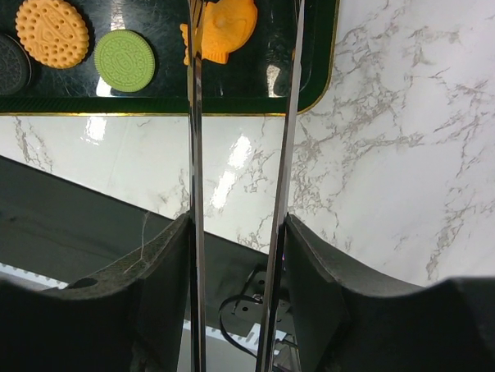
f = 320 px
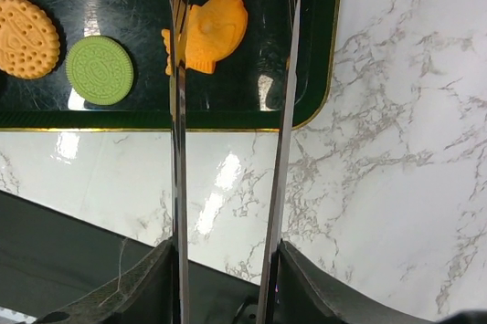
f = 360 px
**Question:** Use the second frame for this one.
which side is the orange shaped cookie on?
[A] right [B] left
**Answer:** [B]

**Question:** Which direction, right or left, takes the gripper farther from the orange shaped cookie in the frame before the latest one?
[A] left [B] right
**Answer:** [B]

